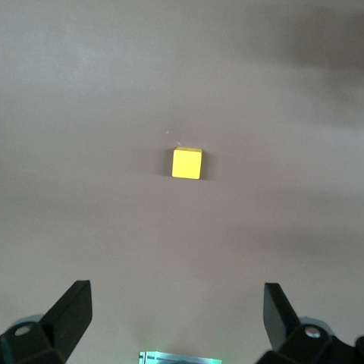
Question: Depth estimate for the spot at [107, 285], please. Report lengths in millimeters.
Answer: 655

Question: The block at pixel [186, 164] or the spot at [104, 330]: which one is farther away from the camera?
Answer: spot at [104, 330]

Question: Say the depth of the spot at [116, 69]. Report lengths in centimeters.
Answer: 54.6

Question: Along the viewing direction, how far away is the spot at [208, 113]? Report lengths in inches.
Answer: 21.6

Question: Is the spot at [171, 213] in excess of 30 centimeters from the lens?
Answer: yep

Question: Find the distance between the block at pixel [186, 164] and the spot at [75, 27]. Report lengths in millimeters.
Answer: 315

